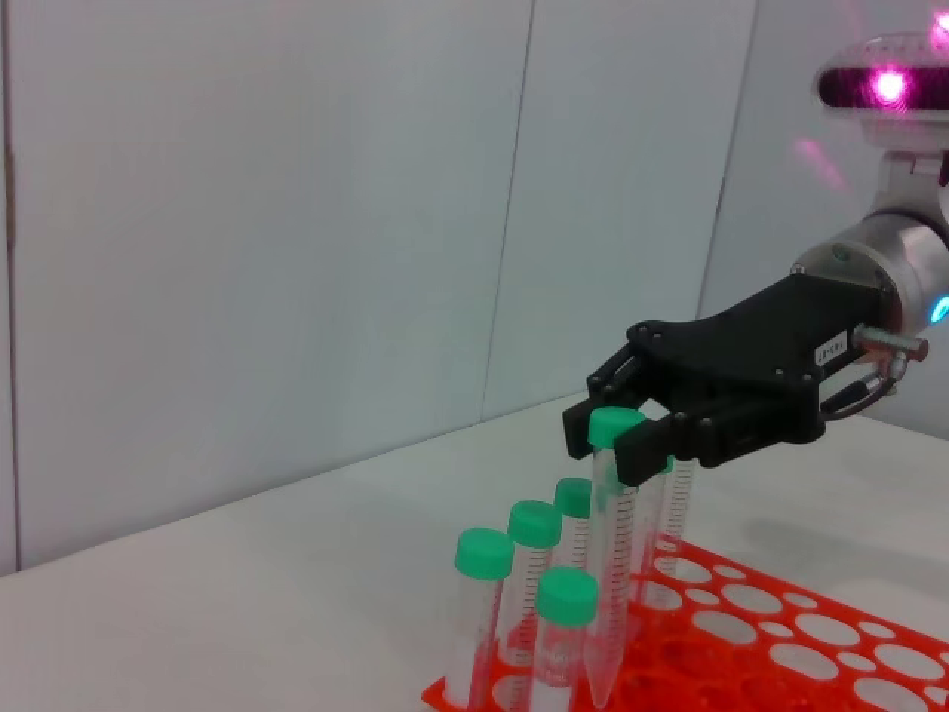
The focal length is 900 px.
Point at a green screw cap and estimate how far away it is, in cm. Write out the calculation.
Location: (485, 549)
Edge pixels: (455, 554), (512, 554)
Span in pixels = 512 − 455 = 57 px
Physical span ≈ 2.0 cm
Depth = focal length × physical span ÷ span in pixels = 900 × 2.0 ÷ 57 = 31.6 cm
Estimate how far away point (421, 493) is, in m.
0.636
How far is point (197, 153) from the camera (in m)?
0.512
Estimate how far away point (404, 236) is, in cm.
65.2
